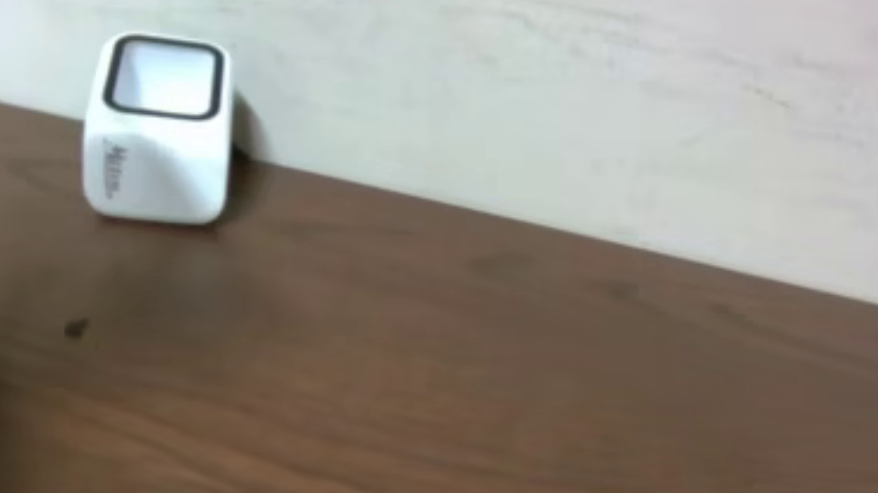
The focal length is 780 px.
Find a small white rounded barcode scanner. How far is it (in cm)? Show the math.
Pixel: (161, 94)
Opposite edges: (84, 121), (229, 134)
Size in the image = sqrt((229 - 84)^2 + (134 - 121)^2) = 146 px
Physical size ≈ 8.6 cm
Depth = focal length * physical size / size in the image = 780 * 8.6 / 146 = 45.9 cm
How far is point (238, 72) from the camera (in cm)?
56.9
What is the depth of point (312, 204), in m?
0.552
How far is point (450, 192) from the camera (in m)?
0.586
